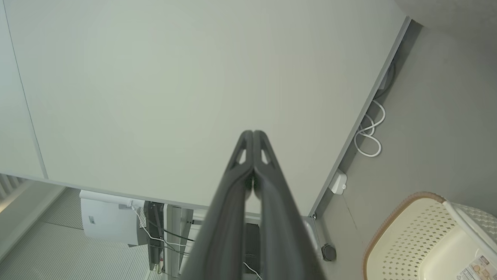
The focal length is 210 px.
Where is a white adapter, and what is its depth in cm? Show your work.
Location: (337, 186)
Edge pixels: (334, 193), (343, 173)
Size in the image = sqrt((343 - 334)**2 + (193 - 173)**2) = 22 px
Actual size ~ 9.5 cm
Distance from the camera = focal length * actual size / size in the image = 210 * 9.5 / 22 = 90.7 cm
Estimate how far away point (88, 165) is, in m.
0.81
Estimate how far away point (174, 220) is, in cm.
123.4
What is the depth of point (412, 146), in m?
0.57
